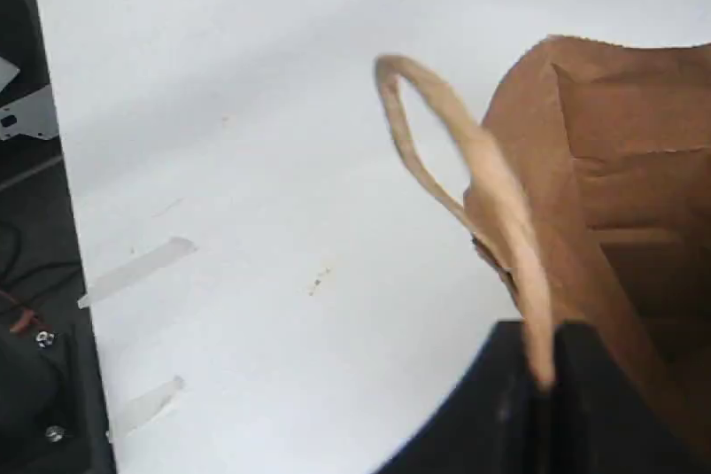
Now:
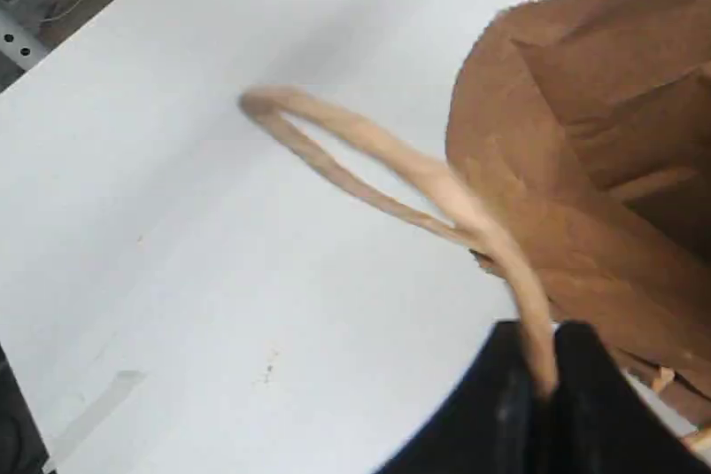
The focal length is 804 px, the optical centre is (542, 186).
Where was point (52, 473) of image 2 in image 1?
[86, 309]
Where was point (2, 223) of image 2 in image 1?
[97, 58]
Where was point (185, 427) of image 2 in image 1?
[222, 309]
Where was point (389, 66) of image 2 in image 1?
[505, 37]
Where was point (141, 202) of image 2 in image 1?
[235, 84]
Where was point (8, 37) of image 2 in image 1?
out of view
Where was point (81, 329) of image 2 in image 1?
[147, 184]
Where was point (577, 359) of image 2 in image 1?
on the gripper
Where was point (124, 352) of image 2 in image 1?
[183, 219]
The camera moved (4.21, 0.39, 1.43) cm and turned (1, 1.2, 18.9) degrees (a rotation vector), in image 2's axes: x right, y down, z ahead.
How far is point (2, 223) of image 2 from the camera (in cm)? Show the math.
In image 1: (97, 58)
Lens distortion: small
Without the rotation = (97, 58) rotated by (-1, -1.2, -18.9) degrees = (60, 226)
Shift in x = 60 − 2 = 58 px
Pixels from centre = 60 − 542 = -482 px
Depth = (focal length × move right − pixels from centre × move ahead) ÷ shift = (804 × 4.21 − (-482) × 1.43) ÷ 58 = (3384.84 − (-689.26)) ÷ 58 = 4074.1 ÷ 58 = 70.2 cm
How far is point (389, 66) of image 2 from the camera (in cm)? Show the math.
In image 1: (505, 37)
Lens distortion: small
Without the rotation = (505, 37) rotated by (-1, -1.2, -18.9) degrees = (445, 74)
Shift in x = 445 − 389 = 56 px
Pixels from centre = 445 − 542 = -97 px
Depth = (focal length × move right − pixels from centre × move ahead) ÷ shift = (804 × 4.21 − (-97) × 1.43) ÷ 56 = (3384.84 − (-138.71)) ÷ 56 = 3523.55 ÷ 56 = 62.9 cm
